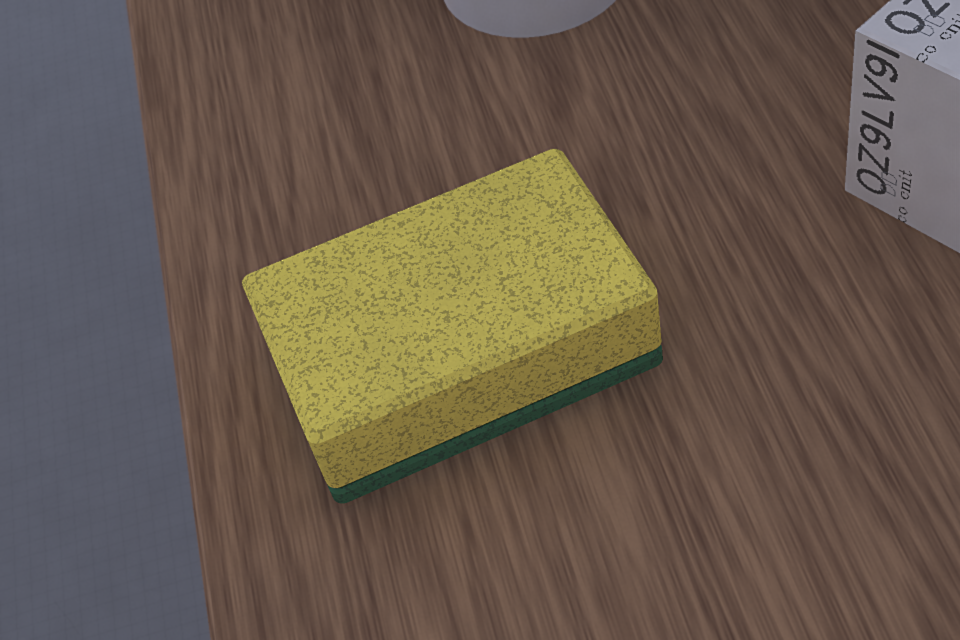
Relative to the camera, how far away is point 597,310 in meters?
0.33

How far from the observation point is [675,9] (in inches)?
16.92

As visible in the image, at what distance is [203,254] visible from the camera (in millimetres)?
396

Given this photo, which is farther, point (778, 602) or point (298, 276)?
point (298, 276)

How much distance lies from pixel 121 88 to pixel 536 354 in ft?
4.02

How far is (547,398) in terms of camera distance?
34.1 centimetres

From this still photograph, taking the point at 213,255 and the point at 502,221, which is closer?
the point at 502,221

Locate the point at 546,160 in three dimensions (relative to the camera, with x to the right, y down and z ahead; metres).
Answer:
(0.017, -0.040, 0.358)

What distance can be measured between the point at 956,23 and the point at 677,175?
0.09 m

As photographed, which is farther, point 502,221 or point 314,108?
point 314,108

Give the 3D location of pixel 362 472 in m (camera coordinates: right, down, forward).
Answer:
(-0.027, 0.035, 0.331)

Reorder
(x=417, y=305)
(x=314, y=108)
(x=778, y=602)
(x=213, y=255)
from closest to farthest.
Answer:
(x=778, y=602)
(x=417, y=305)
(x=213, y=255)
(x=314, y=108)

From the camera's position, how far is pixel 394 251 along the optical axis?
0.35 metres

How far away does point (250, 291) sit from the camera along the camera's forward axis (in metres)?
0.35

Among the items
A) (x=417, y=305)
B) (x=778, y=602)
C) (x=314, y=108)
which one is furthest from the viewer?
(x=314, y=108)

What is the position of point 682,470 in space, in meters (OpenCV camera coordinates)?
(0.047, 0.035, 0.330)

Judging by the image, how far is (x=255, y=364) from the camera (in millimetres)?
369

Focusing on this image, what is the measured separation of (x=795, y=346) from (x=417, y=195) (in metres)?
0.11

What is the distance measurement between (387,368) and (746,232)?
0.350 ft

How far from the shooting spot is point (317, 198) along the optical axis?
403 millimetres

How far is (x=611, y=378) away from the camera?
34.4 cm

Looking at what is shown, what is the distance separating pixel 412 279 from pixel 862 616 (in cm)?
12.7

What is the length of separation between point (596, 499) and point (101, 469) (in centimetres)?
90.7
